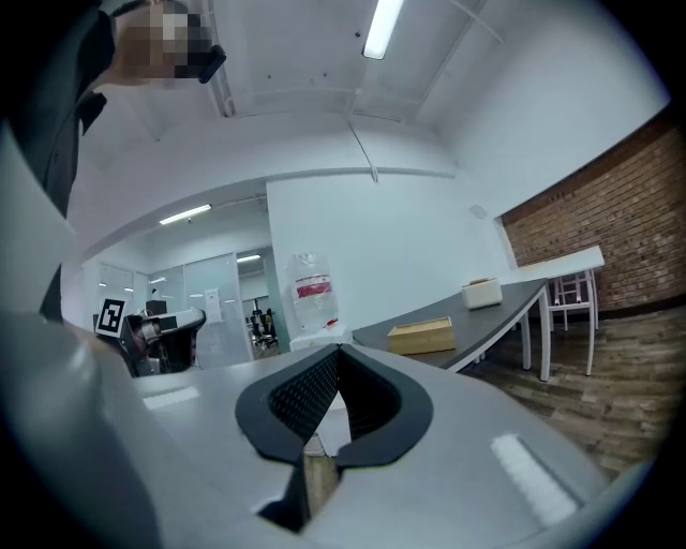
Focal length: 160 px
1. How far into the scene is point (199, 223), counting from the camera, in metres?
2.9
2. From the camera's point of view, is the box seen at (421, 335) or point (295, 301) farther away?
point (295, 301)
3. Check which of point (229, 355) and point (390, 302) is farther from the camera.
point (229, 355)
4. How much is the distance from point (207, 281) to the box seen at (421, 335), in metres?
3.7
